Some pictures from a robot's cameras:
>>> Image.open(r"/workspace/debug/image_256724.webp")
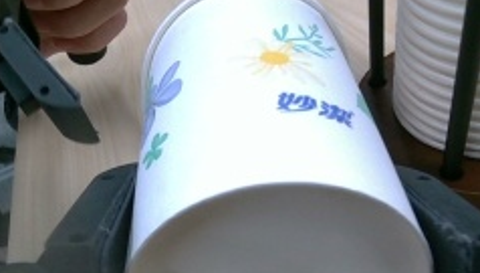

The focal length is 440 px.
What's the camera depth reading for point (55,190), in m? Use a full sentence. The estimated depth of point (55,190) from the camera is 0.231 m.
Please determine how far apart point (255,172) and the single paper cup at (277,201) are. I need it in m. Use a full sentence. The estimated distance from the single paper cup at (277,201) to point (255,172) is 0.005 m.
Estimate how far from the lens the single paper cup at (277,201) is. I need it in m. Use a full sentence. The distance from the camera to the single paper cup at (277,201) is 0.056 m.
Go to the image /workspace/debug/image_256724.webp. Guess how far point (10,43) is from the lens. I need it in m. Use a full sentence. Point (10,43) appears at a camera distance of 0.127 m.
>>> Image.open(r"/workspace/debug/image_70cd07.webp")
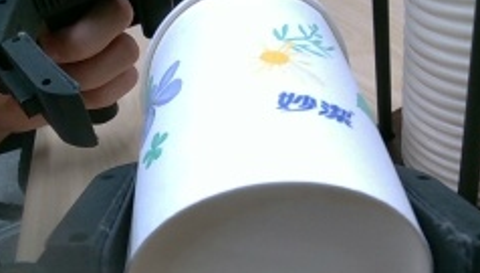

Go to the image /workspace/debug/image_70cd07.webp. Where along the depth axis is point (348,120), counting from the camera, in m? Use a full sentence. The distance from the camera to point (348,120) is 0.069 m.
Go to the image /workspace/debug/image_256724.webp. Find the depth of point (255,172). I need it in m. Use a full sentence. The photo places point (255,172) at a depth of 0.055 m.
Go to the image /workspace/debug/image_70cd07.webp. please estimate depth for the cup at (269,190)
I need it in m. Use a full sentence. Relative to the camera, the cup at (269,190) sits at a depth of 0.055 m.
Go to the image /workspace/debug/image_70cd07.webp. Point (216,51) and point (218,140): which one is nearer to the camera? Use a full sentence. Between point (218,140) and point (216,51), the nearer to the camera turns out to be point (218,140).
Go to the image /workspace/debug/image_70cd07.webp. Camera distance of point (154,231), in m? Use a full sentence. Point (154,231) has a depth from the camera of 0.056 m.
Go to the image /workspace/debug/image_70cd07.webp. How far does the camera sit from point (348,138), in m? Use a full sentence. The distance from the camera to point (348,138) comes out to 0.064 m.
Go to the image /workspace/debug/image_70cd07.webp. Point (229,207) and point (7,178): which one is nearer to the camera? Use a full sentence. Out of point (229,207) and point (7,178), closest to the camera is point (229,207).
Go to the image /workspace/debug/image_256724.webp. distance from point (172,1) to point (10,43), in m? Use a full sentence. Between point (172,1) and point (10,43), the distance is 0.250 m.
